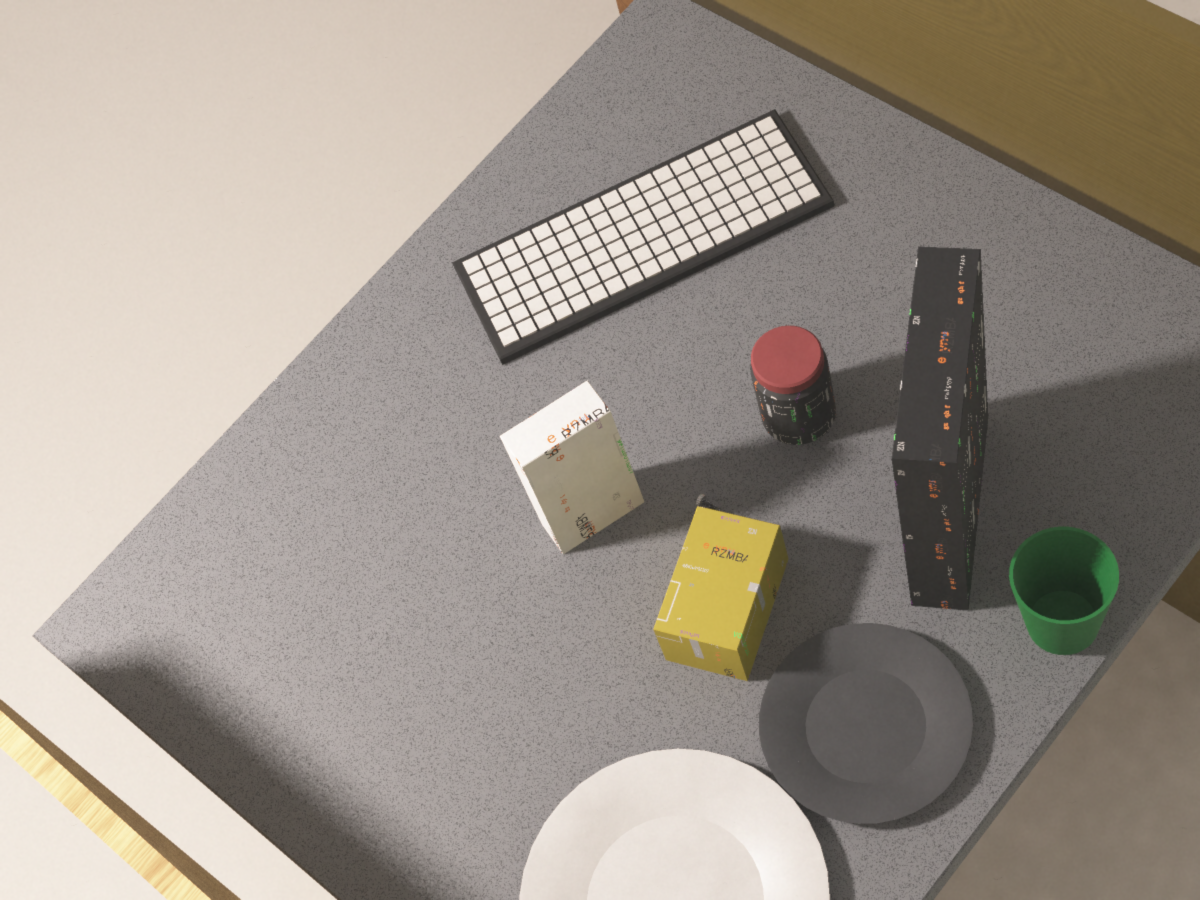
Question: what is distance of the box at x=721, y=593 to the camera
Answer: Looks like 172 cm.

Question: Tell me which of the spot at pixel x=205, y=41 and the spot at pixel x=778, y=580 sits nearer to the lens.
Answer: It's the spot at pixel x=778, y=580.

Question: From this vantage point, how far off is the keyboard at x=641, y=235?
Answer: Looks like 198 cm.

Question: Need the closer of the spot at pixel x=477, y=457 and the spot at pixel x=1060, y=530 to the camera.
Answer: the spot at pixel x=1060, y=530

